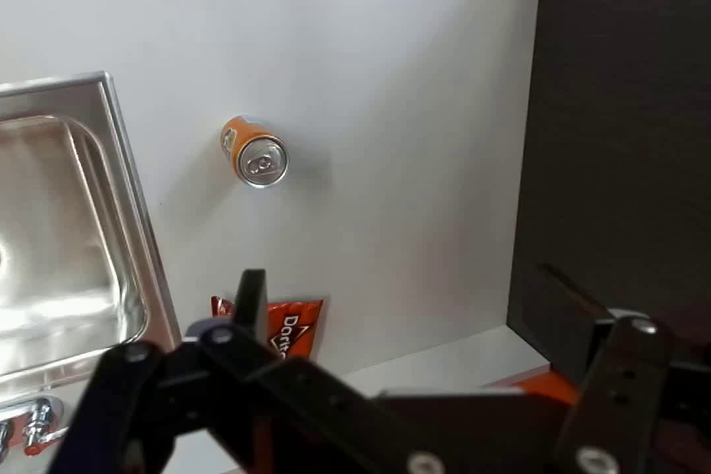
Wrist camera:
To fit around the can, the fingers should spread 53 millimetres.
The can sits 465 millimetres from the camera.
